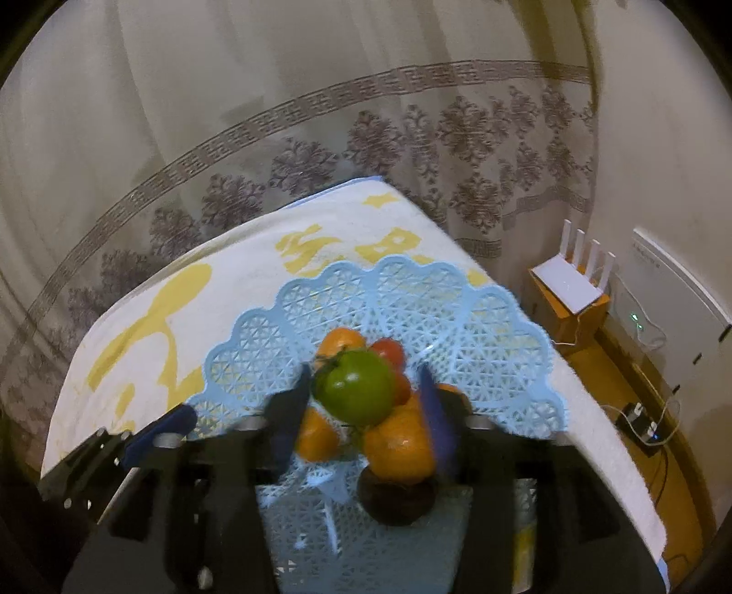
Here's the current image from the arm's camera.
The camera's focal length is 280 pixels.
1. Is the point at (x=504, y=459) more distant from the camera than 30mm? Write 1 for yes and 0 for no.
1
2. Is the point at (x=185, y=276) more distant from the camera than 600mm? Write 1 for yes and 0 for no.
0
3. Is the point at (x=483, y=490) more distant from the camera than 120mm? Write 1 for yes and 0 for no.
0
4. Is the point at (x=462, y=503) more distant from the camera than 63mm? Write 1 for yes and 0 for no.
1
